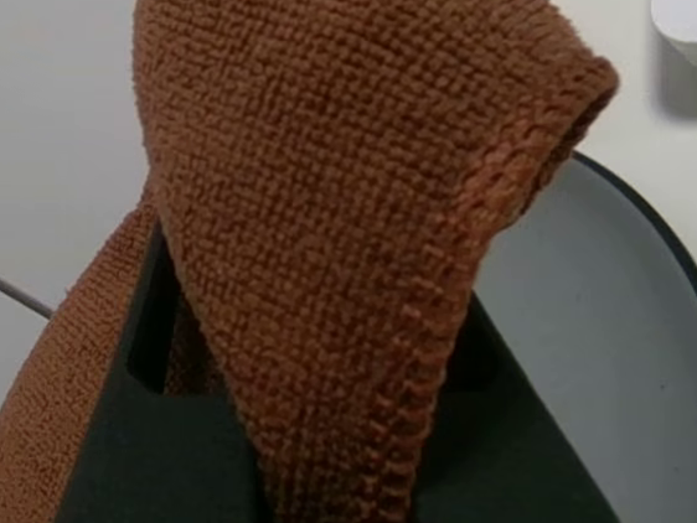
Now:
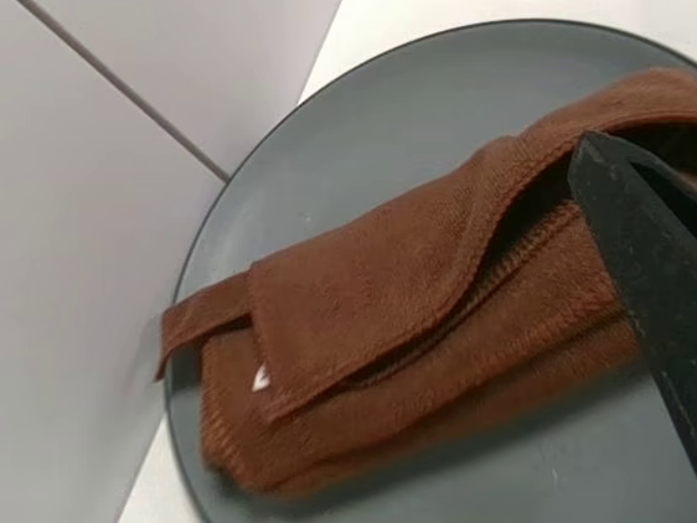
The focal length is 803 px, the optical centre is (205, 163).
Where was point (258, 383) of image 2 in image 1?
out of view
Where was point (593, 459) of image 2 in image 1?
out of view
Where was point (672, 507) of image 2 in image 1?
out of view
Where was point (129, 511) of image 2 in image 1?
out of view
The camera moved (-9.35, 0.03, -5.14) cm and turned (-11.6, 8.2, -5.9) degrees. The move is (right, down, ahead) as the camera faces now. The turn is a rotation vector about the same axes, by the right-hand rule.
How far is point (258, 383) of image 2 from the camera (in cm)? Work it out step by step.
In image 1: out of view, so can't triangulate
Depth ~ 28.1 cm
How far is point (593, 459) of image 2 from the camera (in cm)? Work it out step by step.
In image 1: out of view, so can't triangulate
Depth ~ 23.9 cm
